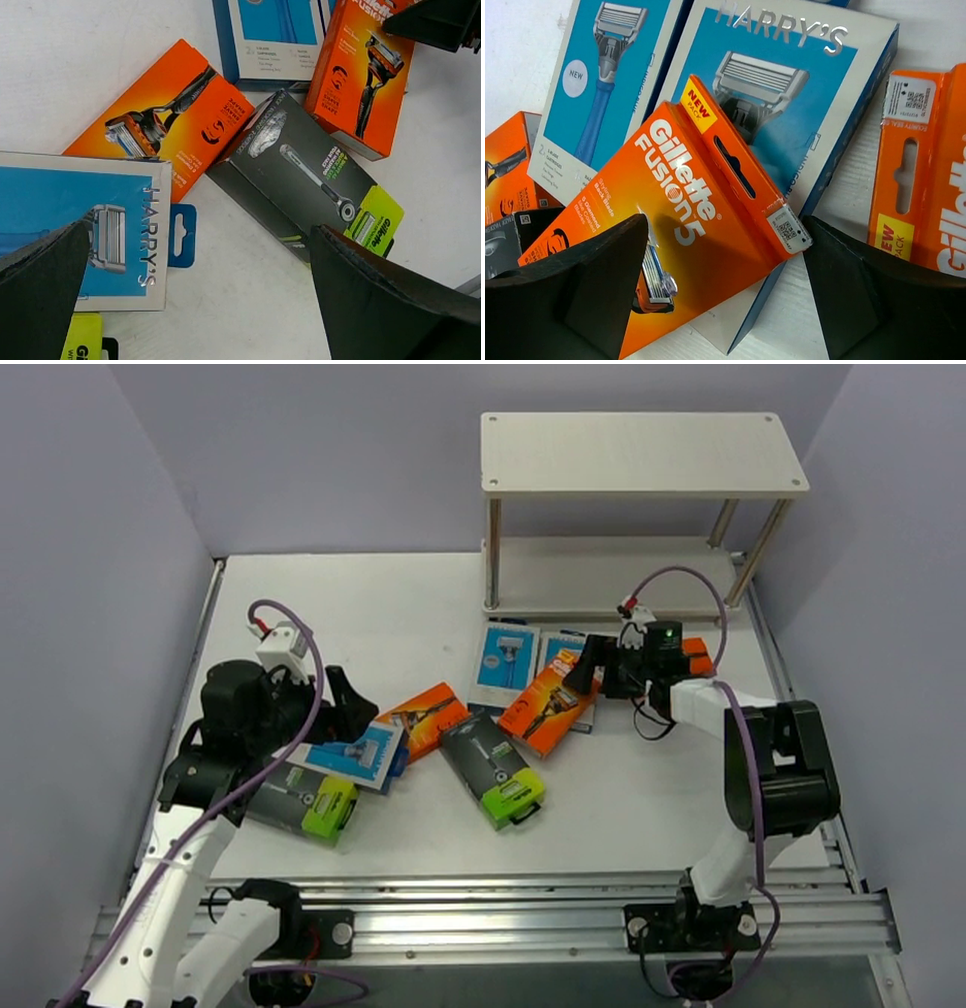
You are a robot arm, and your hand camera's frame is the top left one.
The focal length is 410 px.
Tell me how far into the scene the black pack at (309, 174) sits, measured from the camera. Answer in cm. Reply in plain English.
The black pack at (309, 174) appears at a camera distance of 38.0 centimetres.
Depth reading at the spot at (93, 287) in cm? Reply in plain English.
The spot at (93, 287) sits 28.5 centimetres from the camera.
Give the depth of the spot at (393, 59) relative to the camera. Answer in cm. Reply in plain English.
The camera depth at the spot at (393, 59) is 45.4 centimetres.
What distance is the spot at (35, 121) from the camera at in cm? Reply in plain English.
The distance between the lens and the spot at (35, 121) is 33.4 centimetres.
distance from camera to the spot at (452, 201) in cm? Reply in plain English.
From the viewpoint of this photo, the spot at (452, 201) is 54.0 centimetres away.
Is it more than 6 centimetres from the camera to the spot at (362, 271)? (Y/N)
Y
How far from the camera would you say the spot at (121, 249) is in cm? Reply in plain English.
In this image, the depth of the spot at (121, 249) is roughly 29.4 centimetres.
